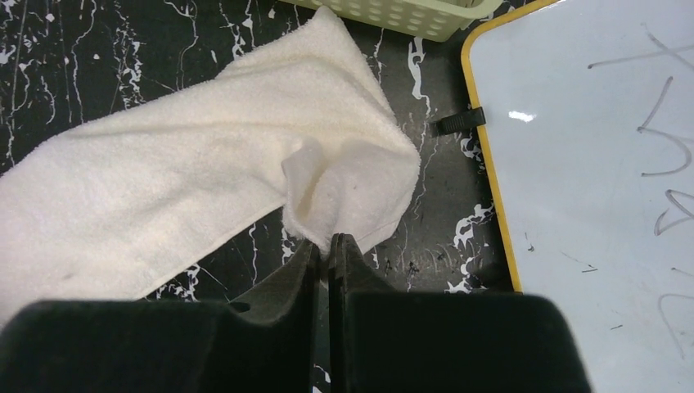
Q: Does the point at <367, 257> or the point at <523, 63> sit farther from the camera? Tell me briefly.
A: I think the point at <367, 257>.
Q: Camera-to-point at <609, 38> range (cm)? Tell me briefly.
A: The camera is 21.0 cm from the point at <609, 38>.
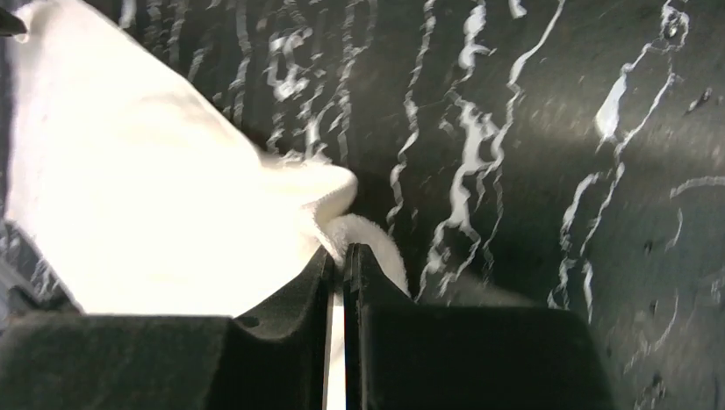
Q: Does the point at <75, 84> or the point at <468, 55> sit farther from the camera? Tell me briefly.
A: I think the point at <75, 84>.
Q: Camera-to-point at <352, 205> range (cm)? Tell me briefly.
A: The camera is 23.2 cm from the point at <352, 205>.
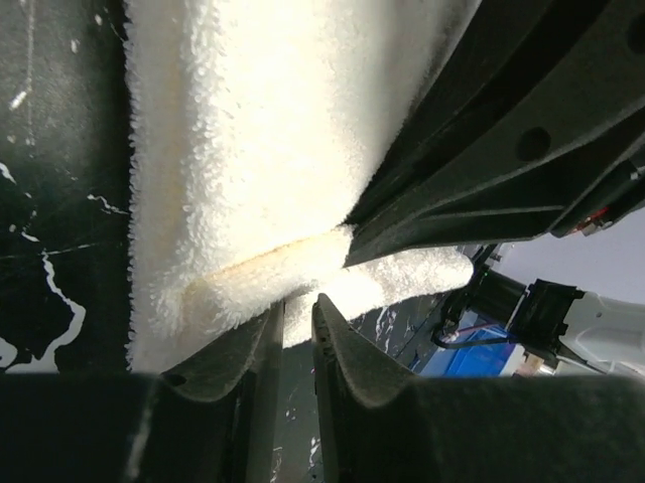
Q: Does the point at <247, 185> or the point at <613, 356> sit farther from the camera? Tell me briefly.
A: I think the point at <613, 356>.
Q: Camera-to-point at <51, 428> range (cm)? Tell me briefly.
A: The camera is 3.0 cm from the point at <51, 428>.
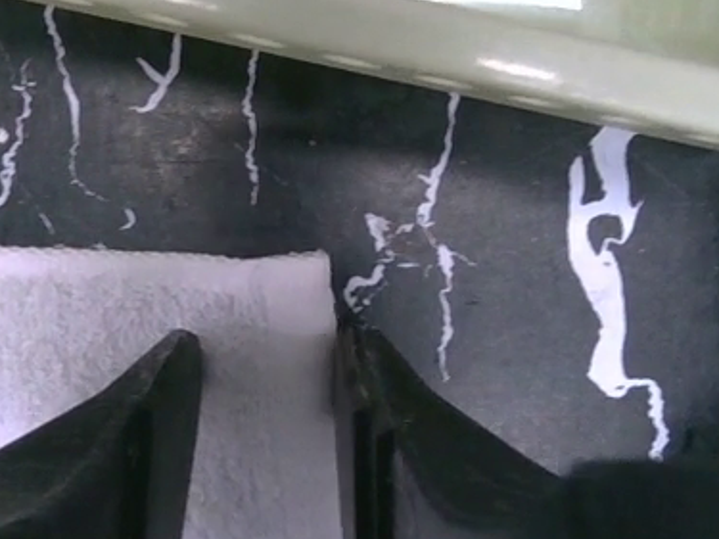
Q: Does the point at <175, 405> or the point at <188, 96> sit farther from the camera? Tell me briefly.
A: I think the point at <188, 96>.
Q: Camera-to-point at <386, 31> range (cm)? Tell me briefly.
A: The camera is 6.7 cm from the point at <386, 31>.
